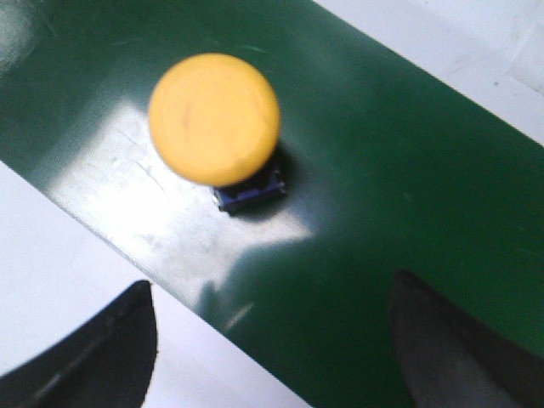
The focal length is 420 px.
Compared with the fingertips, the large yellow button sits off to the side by 19 mm left.
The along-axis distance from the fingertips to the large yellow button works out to 24 mm.
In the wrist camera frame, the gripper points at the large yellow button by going up.
